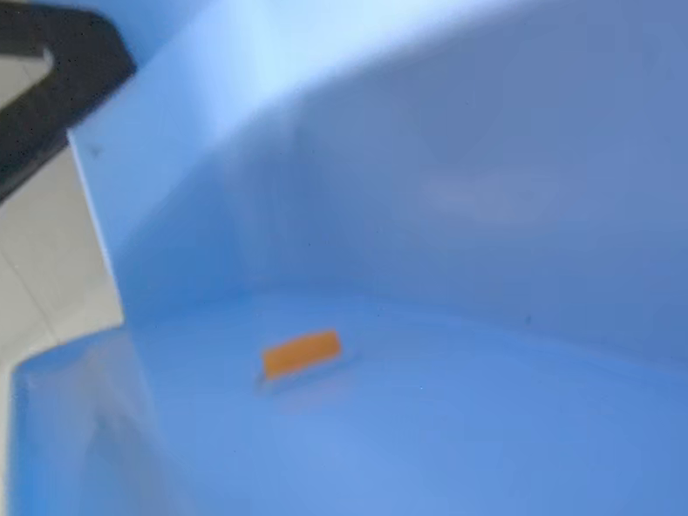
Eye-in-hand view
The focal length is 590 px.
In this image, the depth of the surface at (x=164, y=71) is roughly 171 mm.
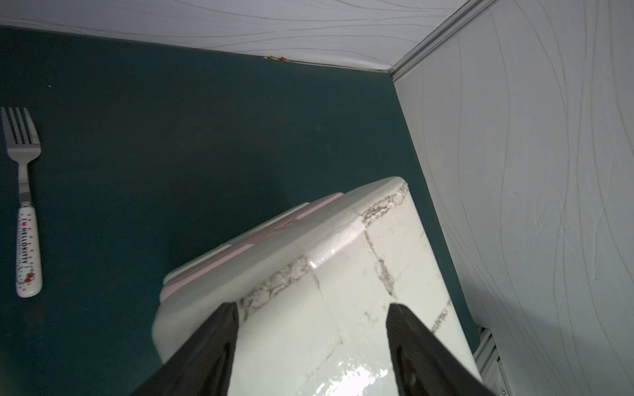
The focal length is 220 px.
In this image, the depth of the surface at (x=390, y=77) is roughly 626 mm.
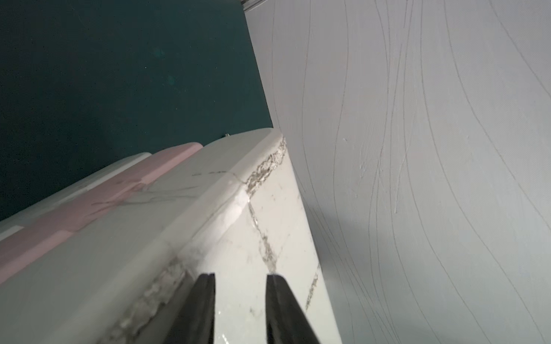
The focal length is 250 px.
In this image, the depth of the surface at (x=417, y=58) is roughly 527 mm.
